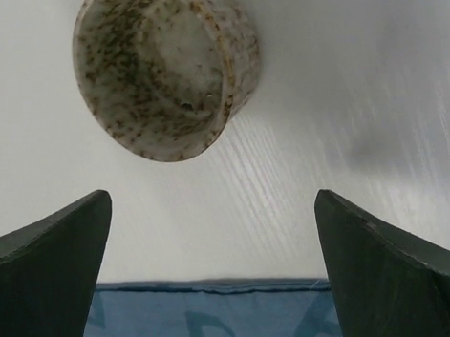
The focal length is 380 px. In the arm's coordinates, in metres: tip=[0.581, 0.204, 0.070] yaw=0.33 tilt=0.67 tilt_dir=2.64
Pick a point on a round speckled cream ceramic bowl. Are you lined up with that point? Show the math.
Round speckled cream ceramic bowl: at (167, 55)
Where the gripper would land, going straight down: (253, 158)
Gap right in the picture ≈ -0.042 m
Gap up in the picture ≈ 0.047 m
Picture right, in the arm's axes = (cos(yaw), sin(yaw)) = (cos(0.33), sin(0.33)) = (0.946, 0.324)
Picture up, in the arm's axes = (-sin(yaw), cos(yaw)) = (-0.324, 0.946)
Move = gap right × picture right + gap up × picture up = -0.042 × (0.946, 0.324) + 0.047 × (-0.324, 0.946) = (-0.055, 0.031) m
Goal = tip + move = (0.581, 0.204) + (-0.055, 0.031) = (0.526, 0.235) m
Distance to move = √((-0.055)² + 0.031²) = 0.063 m
Lined up (within 0.02 m)? 0.063 ≥ 0.02, so no
